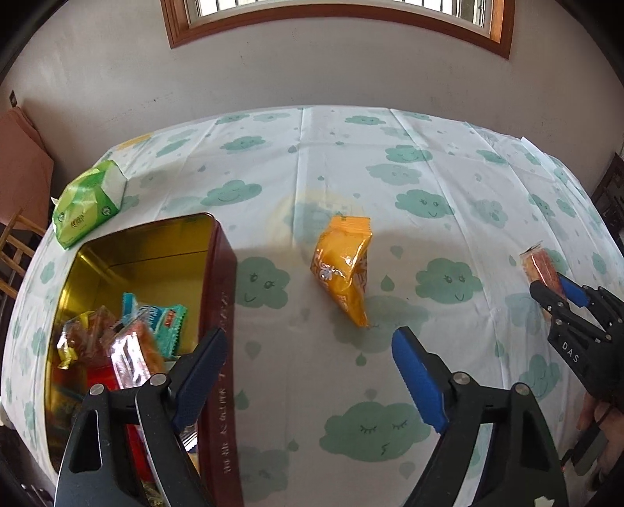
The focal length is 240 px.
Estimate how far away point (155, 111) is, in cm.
87.4
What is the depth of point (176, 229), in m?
0.173
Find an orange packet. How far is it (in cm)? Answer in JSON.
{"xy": [339, 261], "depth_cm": 15.1}
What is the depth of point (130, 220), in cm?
24.5
